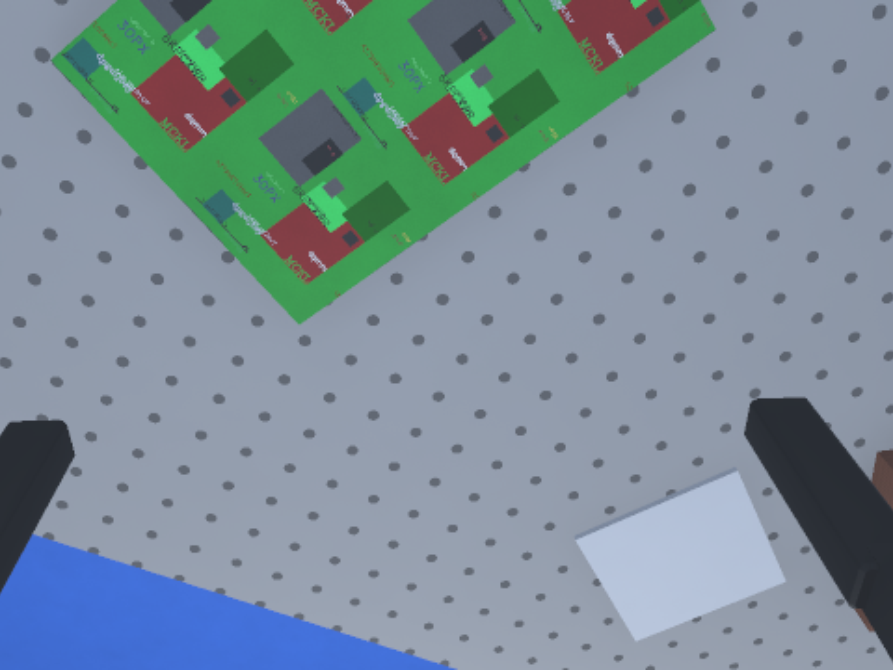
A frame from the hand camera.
The book at 356,112 is located 19.7 centimetres from the end effector's fingertips.
The TCP reaches the tile at 683,555 after a tool-frame translation of 13.8 centimetres right, 22.9 centimetres down and 20.9 centimetres forward.
Measured at the fingertips, my distance to the surface at 821,622 is 42.1 centimetres.
The surface at 531,200 lies to the gripper's right.
The estimated depth of the surface at 266,54 from the camera is 28.5 centimetres.
Pointing the fingers straight at the surface at 266,54 calls for a shift of 4.5 centimetres left and 1.6 centimetres up.
The axial distance from the jaws to the surface at 531,200 is 21.0 centimetres.
